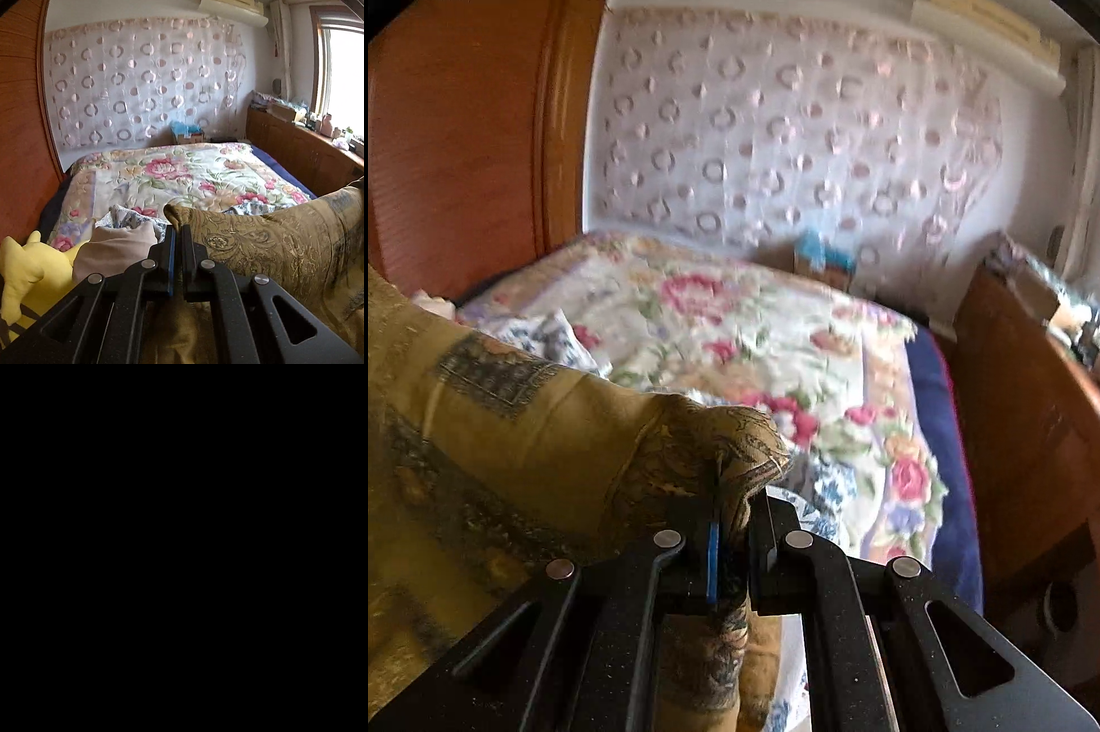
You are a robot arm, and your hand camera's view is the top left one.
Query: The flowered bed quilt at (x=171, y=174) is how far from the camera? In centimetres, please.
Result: Looks like 98.3 cm.
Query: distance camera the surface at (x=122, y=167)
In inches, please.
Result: It's about 40.5 in away.
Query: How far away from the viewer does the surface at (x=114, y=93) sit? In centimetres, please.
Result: It's roughly 150.0 cm from the lens.
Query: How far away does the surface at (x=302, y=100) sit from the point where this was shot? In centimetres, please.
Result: Roughly 151.0 cm from the viewpoint.
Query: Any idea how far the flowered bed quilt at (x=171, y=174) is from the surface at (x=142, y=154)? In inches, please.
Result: It comes to 13.7 in.
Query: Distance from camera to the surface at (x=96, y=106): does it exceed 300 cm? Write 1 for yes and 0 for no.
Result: 0
